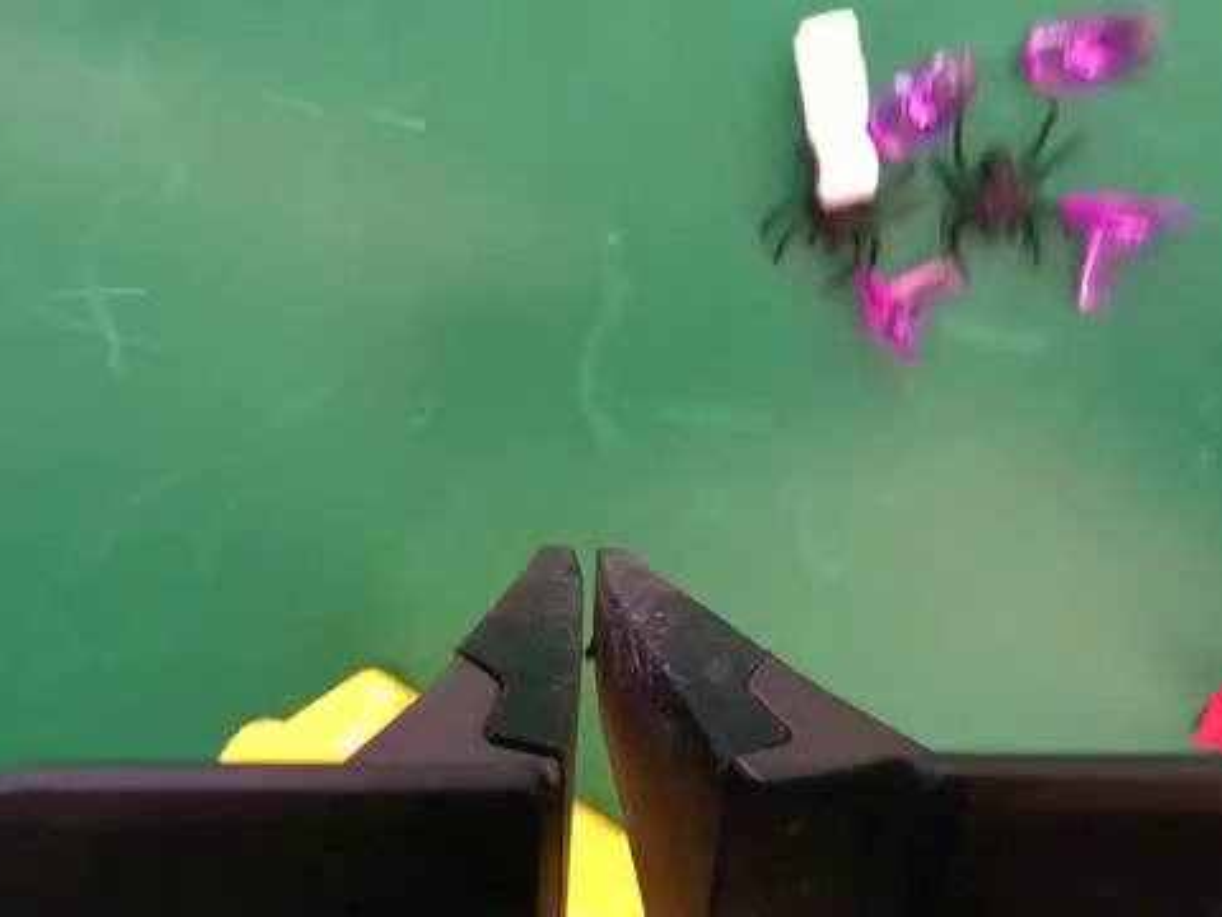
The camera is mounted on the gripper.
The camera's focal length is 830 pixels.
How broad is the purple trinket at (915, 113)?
Something like 1.5 cm.
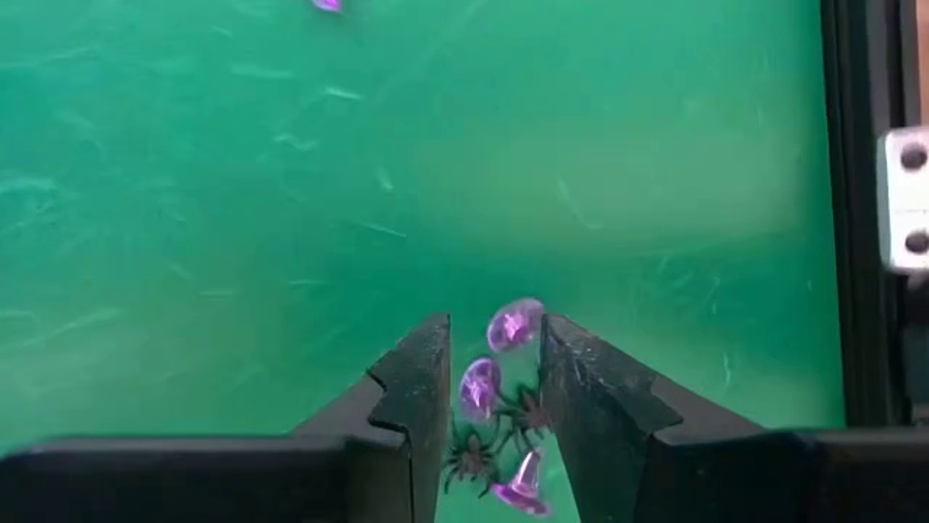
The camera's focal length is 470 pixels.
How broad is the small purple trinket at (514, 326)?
Something like 1.6 cm.
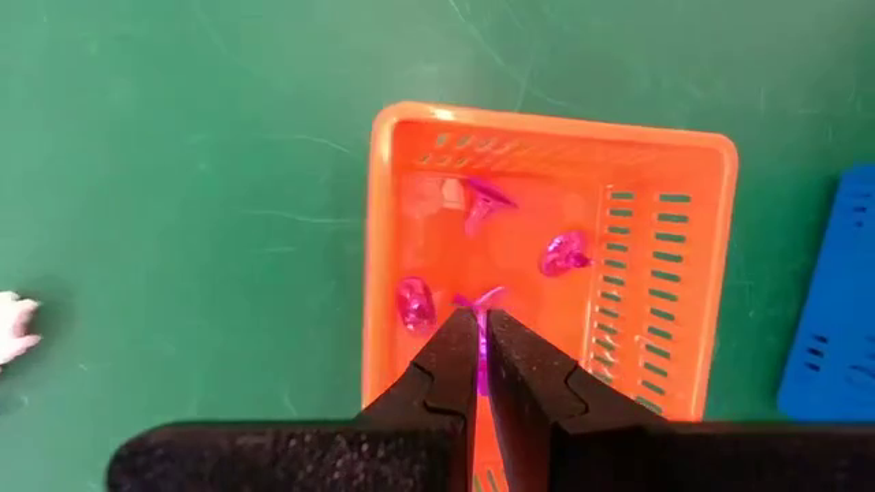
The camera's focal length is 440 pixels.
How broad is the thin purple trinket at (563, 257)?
Something like 2.0 cm.
